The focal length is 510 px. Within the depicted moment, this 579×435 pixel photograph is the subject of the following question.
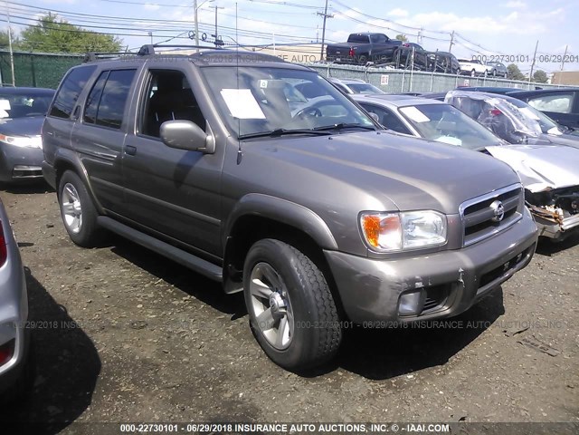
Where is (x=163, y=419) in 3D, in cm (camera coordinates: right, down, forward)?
(-68, 109, 274)

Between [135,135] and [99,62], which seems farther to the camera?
[99,62]

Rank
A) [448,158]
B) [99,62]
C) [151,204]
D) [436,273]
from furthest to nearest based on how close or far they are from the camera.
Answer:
[99,62] > [151,204] > [448,158] > [436,273]

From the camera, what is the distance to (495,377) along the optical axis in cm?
313

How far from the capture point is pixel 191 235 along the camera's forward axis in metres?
3.78

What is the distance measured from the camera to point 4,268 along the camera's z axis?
2441 mm

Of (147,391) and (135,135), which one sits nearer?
(147,391)

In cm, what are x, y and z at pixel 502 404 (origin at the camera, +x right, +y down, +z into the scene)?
(120, 105, 286)

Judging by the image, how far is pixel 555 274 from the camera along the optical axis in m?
4.86

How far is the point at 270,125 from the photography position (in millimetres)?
3619

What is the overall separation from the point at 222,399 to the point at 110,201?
2469 mm

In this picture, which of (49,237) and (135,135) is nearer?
(135,135)

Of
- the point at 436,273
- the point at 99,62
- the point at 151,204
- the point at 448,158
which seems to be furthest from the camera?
the point at 99,62

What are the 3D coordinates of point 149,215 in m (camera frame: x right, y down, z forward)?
(-1.14, -0.02, 4.16)

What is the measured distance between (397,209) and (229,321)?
1.74 meters

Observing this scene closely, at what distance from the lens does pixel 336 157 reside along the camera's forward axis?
3.15 meters

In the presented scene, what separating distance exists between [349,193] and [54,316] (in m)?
2.54

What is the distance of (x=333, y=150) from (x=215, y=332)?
60.7 inches

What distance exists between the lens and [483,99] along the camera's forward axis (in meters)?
7.84

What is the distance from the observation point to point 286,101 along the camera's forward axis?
3.88m

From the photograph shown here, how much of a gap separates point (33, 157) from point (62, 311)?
4.78 m

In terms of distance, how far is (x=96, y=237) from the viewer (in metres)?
5.24

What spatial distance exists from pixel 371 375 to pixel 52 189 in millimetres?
7032
